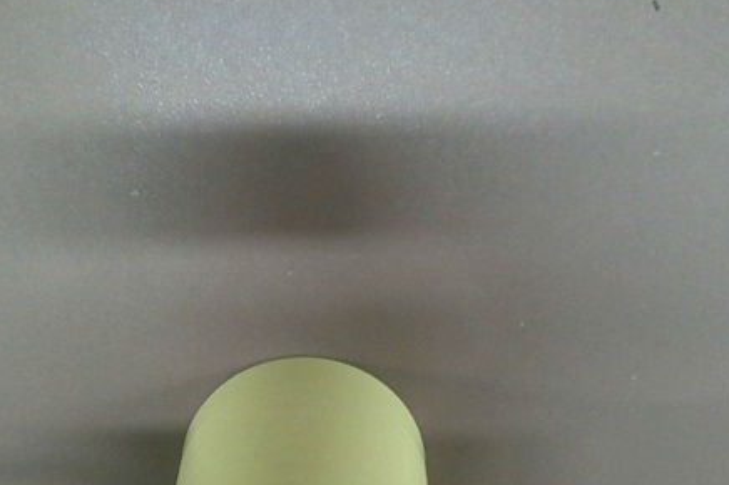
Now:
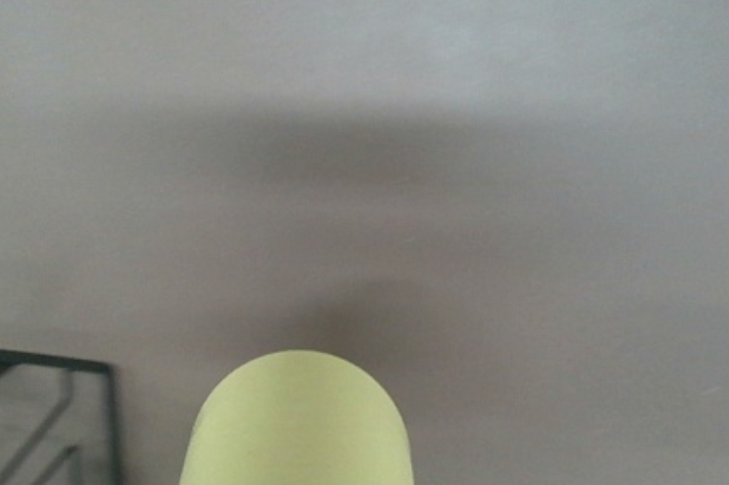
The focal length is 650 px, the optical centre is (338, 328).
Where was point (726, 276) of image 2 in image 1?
out of view
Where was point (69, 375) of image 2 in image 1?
out of view
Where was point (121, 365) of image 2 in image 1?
out of view
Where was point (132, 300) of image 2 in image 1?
out of view
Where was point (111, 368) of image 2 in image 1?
out of view
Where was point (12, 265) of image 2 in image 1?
out of view
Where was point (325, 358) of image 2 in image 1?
moved
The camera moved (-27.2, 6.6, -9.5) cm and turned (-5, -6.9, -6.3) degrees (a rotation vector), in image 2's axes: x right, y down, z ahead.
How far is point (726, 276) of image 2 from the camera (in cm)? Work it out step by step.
Same point in image 1: out of view, so can't triangulate
Depth ≈ 31.9 cm
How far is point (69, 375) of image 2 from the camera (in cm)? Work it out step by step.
Same point in image 1: out of view, so can't triangulate
Depth ≈ 38.8 cm
